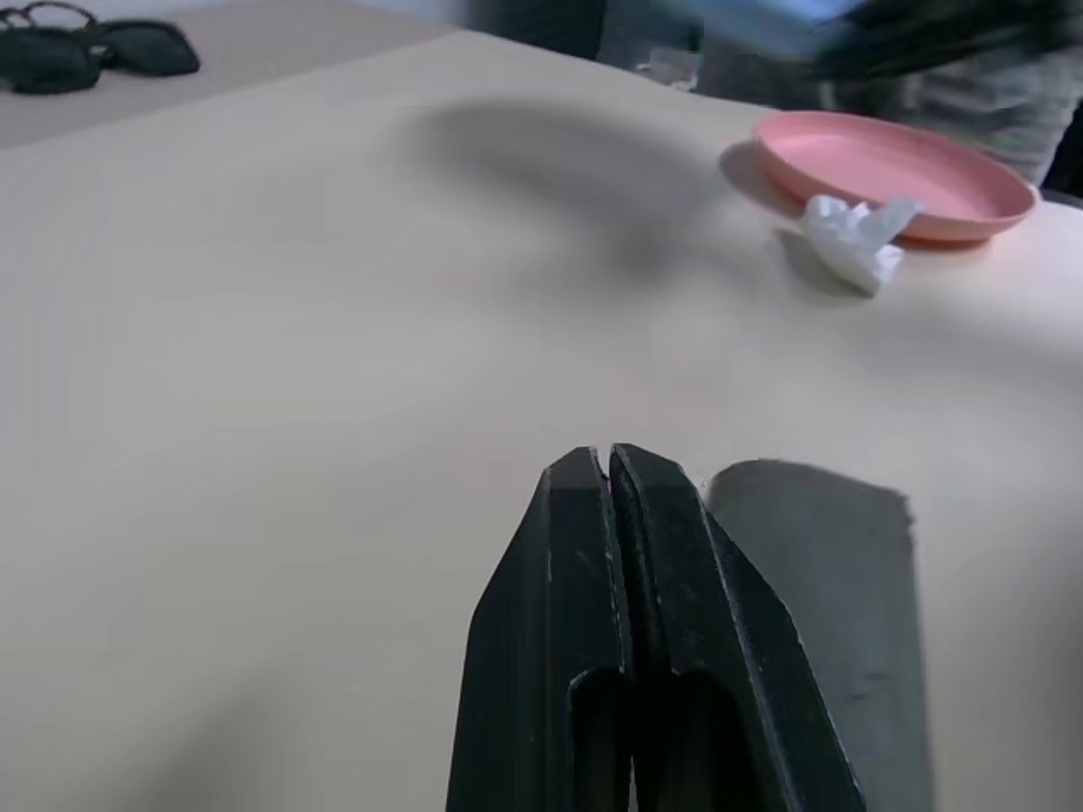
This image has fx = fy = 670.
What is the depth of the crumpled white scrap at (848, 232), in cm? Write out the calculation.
True size ≈ 5.5 cm
Endpoints: (804, 216), (901, 251)
Size in the image = sqrt((901 - 804)^2 + (251 - 216)^2) = 103 px
Distance from the camera = focal length * true size / size in the image = 670 * 5.5 / 103 = 35.8 cm
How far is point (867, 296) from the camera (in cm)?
34.9
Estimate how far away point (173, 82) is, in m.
0.474
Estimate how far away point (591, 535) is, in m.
0.071
